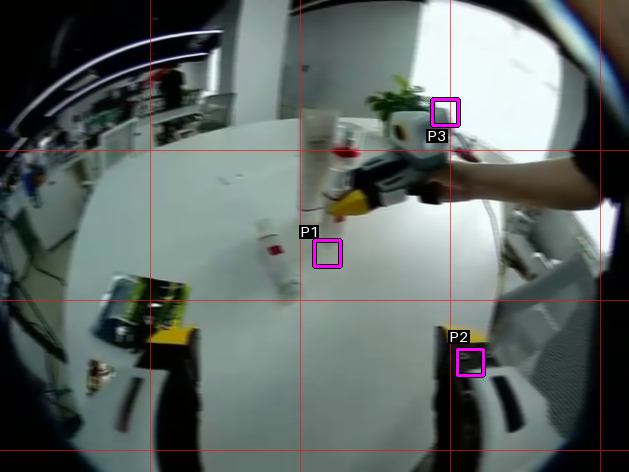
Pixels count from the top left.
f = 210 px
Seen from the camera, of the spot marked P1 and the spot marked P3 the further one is the spot marked P1.
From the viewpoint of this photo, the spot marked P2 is 6.0 cm away.
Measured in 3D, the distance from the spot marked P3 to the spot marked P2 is 24.3 cm.
